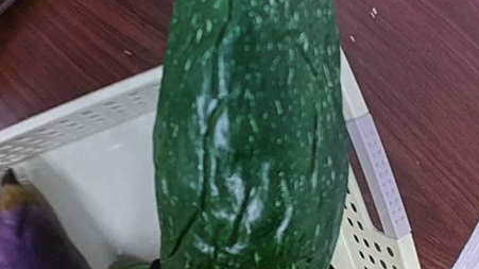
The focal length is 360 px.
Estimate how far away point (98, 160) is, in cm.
24.9
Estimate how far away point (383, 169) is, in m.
0.196
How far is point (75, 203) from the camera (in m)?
0.242
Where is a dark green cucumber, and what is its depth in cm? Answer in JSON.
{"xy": [249, 123], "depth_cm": 5.8}
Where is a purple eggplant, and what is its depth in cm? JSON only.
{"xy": [31, 267], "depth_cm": 18.1}
